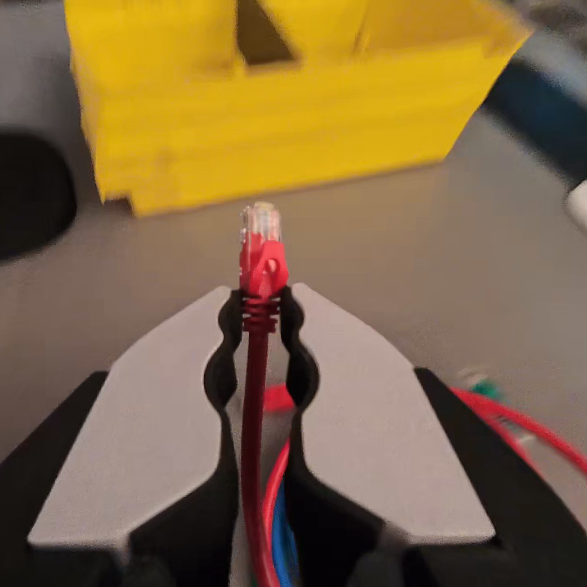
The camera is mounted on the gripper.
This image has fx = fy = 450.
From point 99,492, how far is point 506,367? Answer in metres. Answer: 0.278m
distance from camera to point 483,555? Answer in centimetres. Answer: 6.1cm
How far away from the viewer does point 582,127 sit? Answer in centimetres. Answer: 46.5cm
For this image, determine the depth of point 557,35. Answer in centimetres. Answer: 238.0cm
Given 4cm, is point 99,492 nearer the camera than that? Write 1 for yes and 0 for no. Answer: 0
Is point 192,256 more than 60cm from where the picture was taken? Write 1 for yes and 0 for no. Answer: 0
